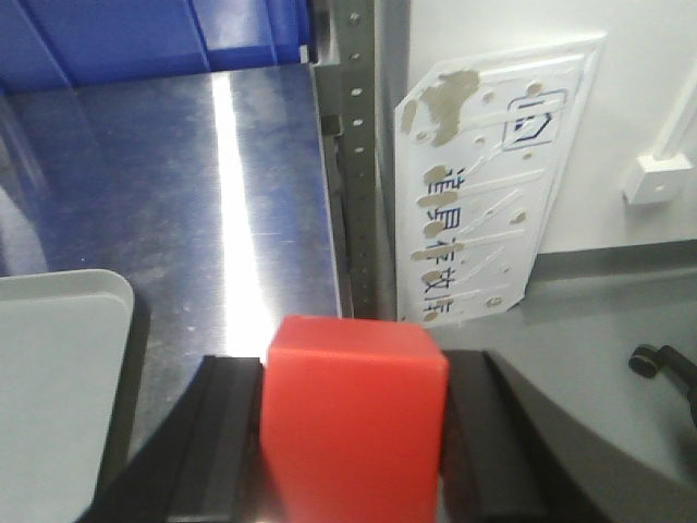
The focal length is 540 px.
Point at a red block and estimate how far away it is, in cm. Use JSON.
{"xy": [354, 400], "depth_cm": 9.4}
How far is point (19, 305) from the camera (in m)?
0.35
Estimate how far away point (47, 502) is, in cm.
27.9
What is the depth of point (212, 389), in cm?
9.8
